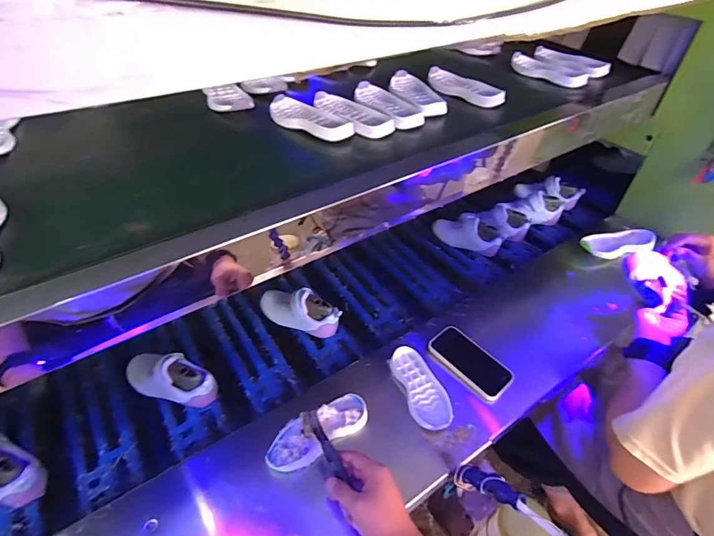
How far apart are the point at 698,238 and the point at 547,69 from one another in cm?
51.8

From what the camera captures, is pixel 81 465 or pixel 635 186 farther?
pixel 635 186

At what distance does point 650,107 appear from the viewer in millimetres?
1010

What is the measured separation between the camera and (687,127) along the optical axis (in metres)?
0.984

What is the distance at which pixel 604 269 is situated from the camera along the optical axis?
98.8cm

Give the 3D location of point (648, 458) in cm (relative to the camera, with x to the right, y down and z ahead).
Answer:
(39.8, 26.0, 54.9)

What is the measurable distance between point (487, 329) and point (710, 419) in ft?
1.325

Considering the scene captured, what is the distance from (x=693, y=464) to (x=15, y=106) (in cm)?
74.1

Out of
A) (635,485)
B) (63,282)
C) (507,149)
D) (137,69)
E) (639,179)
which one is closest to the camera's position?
(137,69)

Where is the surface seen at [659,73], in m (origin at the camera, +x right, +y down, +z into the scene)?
(0.744, -0.478, 0.989)

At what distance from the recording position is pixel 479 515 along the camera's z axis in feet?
2.097

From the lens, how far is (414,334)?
82.4 centimetres

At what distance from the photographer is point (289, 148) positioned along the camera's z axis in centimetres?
73.3

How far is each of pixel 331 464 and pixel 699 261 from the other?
77.8 cm

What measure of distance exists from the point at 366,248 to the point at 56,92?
40.07 inches

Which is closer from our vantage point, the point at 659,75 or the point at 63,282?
the point at 63,282

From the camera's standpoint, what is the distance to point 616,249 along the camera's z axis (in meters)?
1.022

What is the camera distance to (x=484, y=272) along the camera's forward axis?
0.993m

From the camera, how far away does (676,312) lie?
0.709 meters

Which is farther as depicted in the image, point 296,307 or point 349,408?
point 296,307

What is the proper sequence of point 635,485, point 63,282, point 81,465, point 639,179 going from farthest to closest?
point 639,179
point 81,465
point 635,485
point 63,282

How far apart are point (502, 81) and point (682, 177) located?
0.515 metres

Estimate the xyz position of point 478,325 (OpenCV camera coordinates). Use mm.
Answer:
(260, 124, 861)
